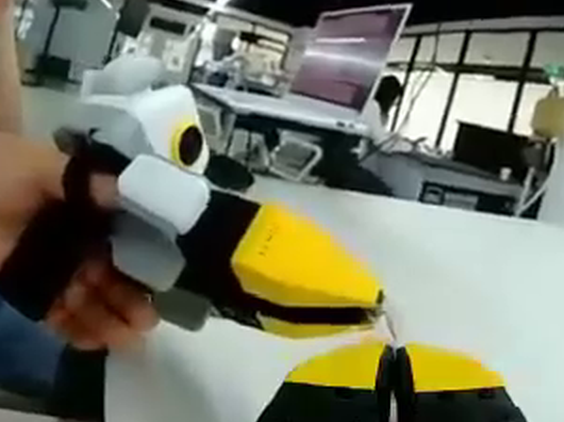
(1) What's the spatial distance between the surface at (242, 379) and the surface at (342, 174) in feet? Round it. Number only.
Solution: 7
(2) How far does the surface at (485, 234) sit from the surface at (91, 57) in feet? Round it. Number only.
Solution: 19
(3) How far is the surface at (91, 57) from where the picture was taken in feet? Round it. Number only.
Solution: 16
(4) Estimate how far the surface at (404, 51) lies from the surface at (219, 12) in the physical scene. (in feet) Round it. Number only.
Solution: 9
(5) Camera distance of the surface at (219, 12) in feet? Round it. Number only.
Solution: 18
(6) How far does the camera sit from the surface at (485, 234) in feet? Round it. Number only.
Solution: 2
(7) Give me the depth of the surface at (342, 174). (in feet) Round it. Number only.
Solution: 8
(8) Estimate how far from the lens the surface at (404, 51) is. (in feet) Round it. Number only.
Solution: 16
